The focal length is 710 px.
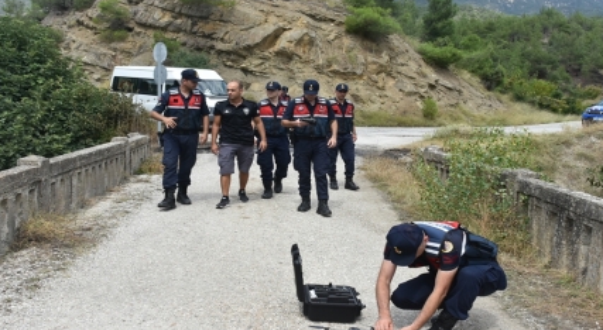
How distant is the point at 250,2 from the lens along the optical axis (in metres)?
39.1

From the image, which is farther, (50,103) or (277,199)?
(50,103)

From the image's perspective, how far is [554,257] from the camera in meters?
7.03

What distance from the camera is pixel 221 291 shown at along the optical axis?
6263mm

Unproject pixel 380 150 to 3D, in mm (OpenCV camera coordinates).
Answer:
(2228, -417, 19918)

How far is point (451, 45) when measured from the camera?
46804 millimetres

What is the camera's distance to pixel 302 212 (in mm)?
10131

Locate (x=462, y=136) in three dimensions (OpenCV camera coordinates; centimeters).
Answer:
(441, -79, 1929)

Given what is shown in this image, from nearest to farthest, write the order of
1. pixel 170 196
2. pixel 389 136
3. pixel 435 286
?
pixel 435 286 < pixel 170 196 < pixel 389 136

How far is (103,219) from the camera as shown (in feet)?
30.9

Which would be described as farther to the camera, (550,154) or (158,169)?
(550,154)

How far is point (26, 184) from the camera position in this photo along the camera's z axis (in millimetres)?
7894

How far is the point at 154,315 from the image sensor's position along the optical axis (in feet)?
18.2

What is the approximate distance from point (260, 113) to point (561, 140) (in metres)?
13.0

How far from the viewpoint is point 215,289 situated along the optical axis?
630cm

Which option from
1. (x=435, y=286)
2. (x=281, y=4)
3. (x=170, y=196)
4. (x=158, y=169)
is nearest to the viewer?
(x=435, y=286)

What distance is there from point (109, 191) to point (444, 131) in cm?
1186

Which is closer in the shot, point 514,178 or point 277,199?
point 514,178

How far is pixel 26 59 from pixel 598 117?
2135cm

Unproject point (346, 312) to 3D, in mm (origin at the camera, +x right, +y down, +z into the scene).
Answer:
(347, 1128, 5430)

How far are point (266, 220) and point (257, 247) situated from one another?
1.53 meters

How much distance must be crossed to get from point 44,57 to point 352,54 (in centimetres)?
2546

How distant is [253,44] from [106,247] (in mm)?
30331
